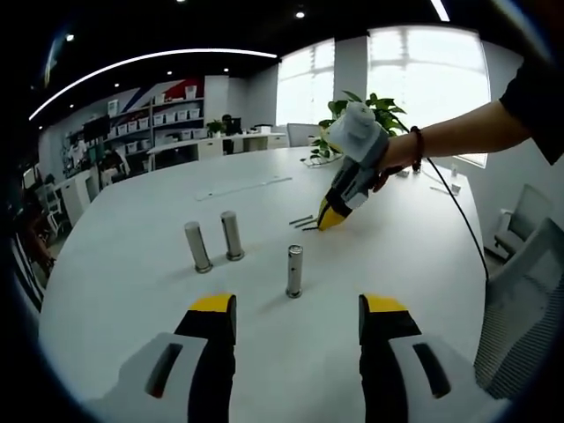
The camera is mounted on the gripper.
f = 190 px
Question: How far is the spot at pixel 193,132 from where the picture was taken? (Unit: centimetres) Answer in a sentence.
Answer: The estimated depth of the spot at pixel 193,132 from the camera is 412.5 centimetres.

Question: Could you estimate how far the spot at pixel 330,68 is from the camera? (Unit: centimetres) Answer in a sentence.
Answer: The distance between the lens and the spot at pixel 330,68 is 260.3 centimetres.

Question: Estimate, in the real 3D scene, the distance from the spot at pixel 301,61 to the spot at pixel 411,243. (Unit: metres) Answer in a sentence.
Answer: The distance from the spot at pixel 301,61 to the spot at pixel 411,243 is 4.420 metres.

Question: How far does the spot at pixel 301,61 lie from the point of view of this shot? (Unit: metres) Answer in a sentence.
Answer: The spot at pixel 301,61 sits 3.078 metres from the camera.

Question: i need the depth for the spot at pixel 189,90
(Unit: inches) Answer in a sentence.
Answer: Looking through the camera, the spot at pixel 189,90 is about 146.7 inches away.

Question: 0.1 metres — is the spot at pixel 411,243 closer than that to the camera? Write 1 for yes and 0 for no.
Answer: 0

